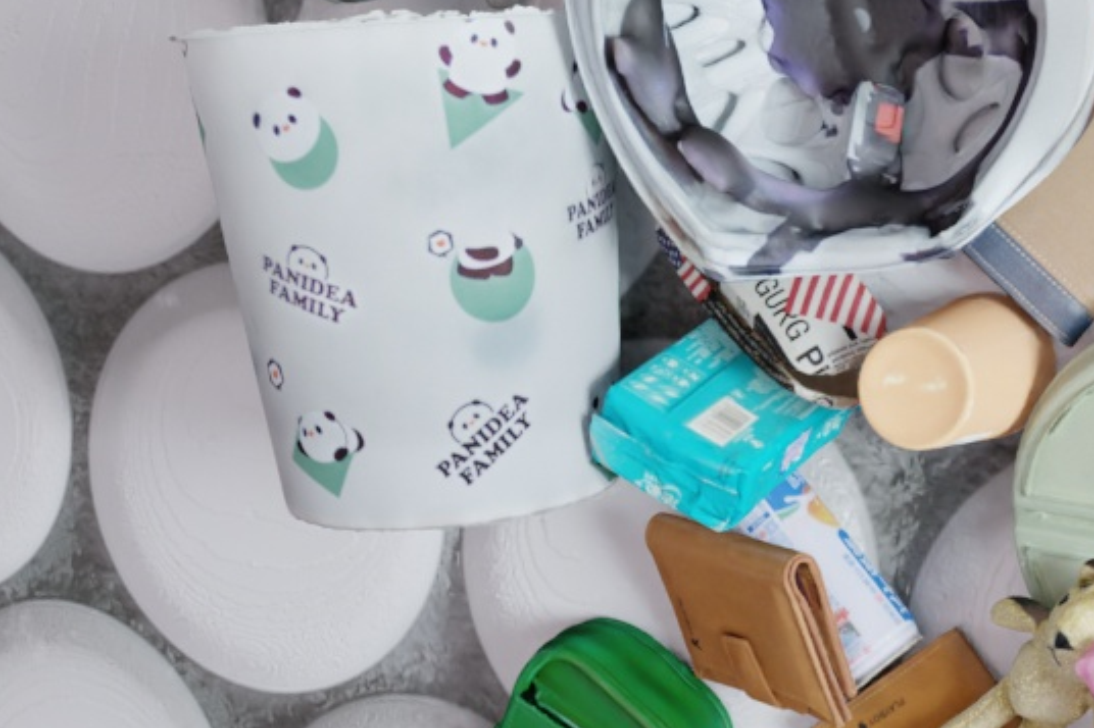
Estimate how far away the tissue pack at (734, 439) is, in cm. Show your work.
Endpoints: (623, 375), (784, 480)
Physical span ≈ 10.1 cm
Apparent span = √((784 − 623)² + (480 − 375)²) = 192 px
Focal length ≈ 1870 px
Distance from the camera = focal length × physical span ÷ apparent span = 1870 × 10.1 ÷ 192 = 98.4 cm
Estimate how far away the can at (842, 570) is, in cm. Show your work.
Endpoints: (772, 490), (902, 658)
Physical span ≈ 11.7 cm
Apparent span = √((902 − 772)² + (658 − 490)²) = 212 px
Distance from the camera = focal length × physical span ÷ apparent span = 1870 × 11.7 ÷ 212 = 103.2 cm
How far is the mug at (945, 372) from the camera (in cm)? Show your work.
Endpoints: (858, 373), (1055, 372)
Physical span ≈ 9.9 cm
Apparent span = √((1055 − 858)² + (373 − 372)²) = 197 px
Distance from the camera = focal length × physical span ÷ apparent span = 1870 × 9.9 ÷ 197 = 94.0 cm
